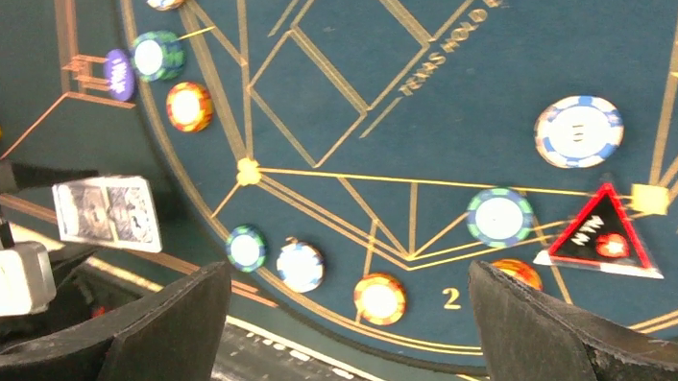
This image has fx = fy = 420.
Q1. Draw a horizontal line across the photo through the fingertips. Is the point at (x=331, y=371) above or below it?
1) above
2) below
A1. 2

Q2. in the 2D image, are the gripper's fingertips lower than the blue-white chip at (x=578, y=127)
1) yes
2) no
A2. 1

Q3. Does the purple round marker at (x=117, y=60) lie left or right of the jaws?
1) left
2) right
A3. 1

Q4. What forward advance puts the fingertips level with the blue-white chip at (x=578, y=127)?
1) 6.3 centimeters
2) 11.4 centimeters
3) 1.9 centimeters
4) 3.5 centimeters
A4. 2

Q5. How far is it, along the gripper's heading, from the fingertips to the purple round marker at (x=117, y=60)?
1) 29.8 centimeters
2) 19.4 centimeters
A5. 1

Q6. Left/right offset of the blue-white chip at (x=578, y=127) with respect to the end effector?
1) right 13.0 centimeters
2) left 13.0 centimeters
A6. 1

